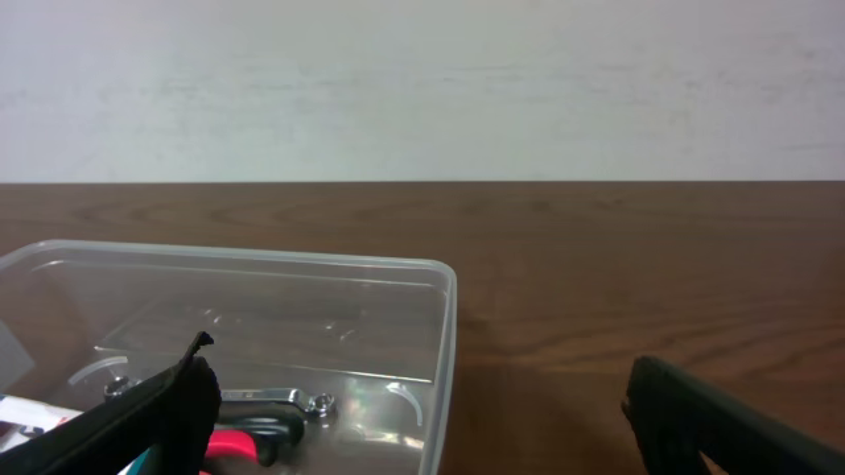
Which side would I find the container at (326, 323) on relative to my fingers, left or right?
left
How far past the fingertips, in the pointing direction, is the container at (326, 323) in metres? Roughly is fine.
0.18
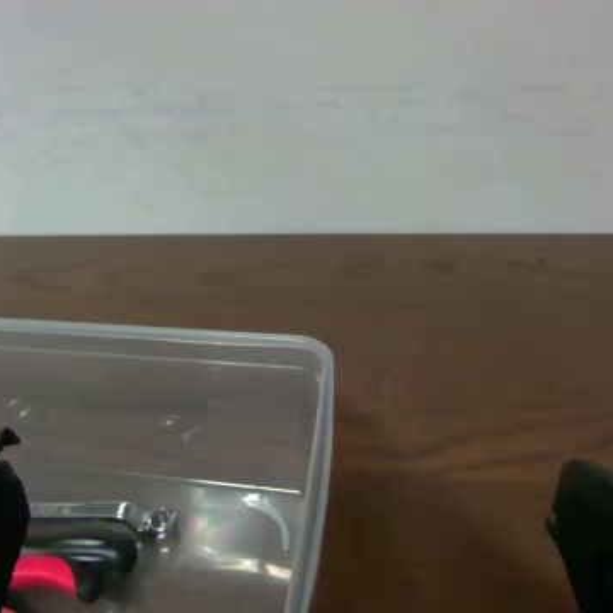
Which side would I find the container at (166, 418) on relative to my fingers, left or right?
left
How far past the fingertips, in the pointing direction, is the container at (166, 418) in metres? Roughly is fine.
0.18
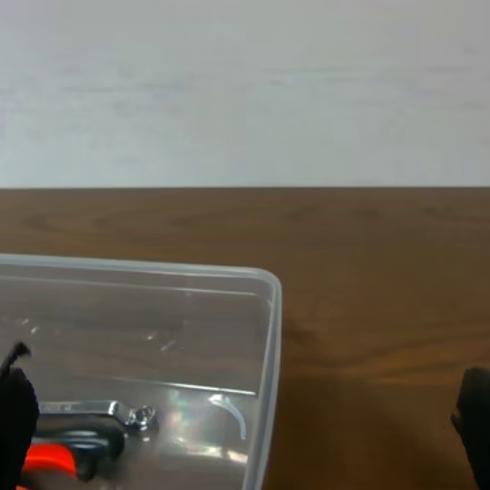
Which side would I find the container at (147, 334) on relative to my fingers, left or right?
left
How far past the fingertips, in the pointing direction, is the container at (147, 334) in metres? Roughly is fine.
0.18
